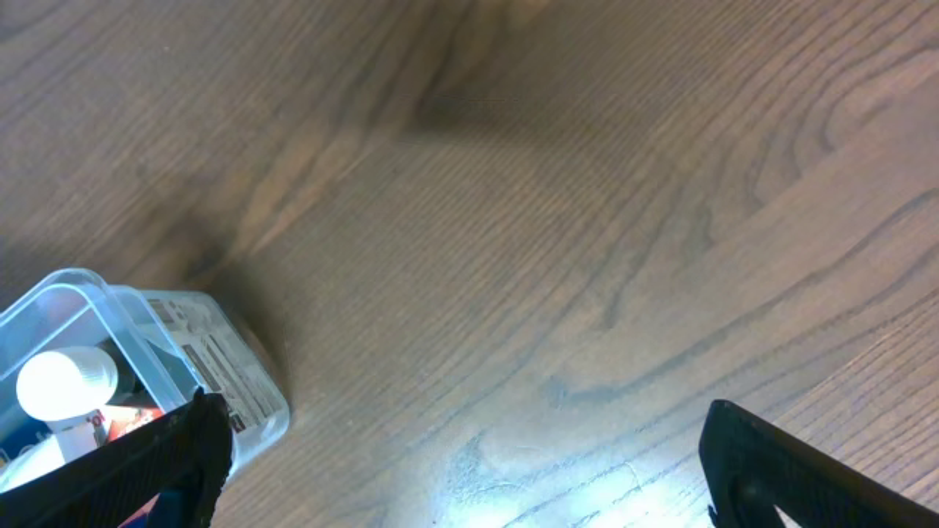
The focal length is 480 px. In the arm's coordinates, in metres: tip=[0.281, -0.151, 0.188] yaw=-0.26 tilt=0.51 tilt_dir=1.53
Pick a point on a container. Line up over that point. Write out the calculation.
Container: at (170, 330)
Spot straight below the gripper: (505, 343)
Gap right in the picture ≈ -0.168 m
Gap up in the picture ≈ 0.009 m
Picture right, in the arm's axes = (cos(yaw), sin(yaw)) = (cos(-0.26), sin(-0.26)) = (0.966, -0.257)
Picture up, in the arm's axes = (-sin(yaw), cos(yaw)) = (0.257, 0.966)
Move = gap right * picture right + gap up * picture up = -0.168 * (0.966, -0.257) + 0.009 * (0.257, 0.966) = (-0.160, 0.052) m
Goal = tip + move = (0.281, -0.151) + (-0.160, 0.052) = (0.121, -0.099) m
Distance to move = sqrt((-0.160)^2 + 0.052^2) = 0.168 m
Lined up to begin with (within 0.02 m)? 0.168 >= 0.02, so no
